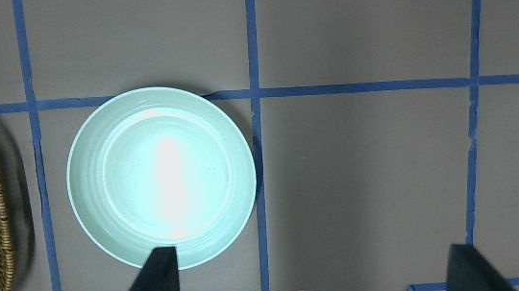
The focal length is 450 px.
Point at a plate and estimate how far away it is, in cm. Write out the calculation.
Position in the image: (161, 167)
Endpoints: (67, 173), (255, 181)
Span in the image = √((255 − 67)² + (181 − 173)²) = 188 px
Actual span ≈ 19.6 cm
Depth = focal length × actual span ÷ span in the image = 450 × 19.6 ÷ 188 = 46.9 cm
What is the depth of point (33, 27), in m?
0.464
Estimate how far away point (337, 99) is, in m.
0.487
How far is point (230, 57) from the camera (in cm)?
47.6
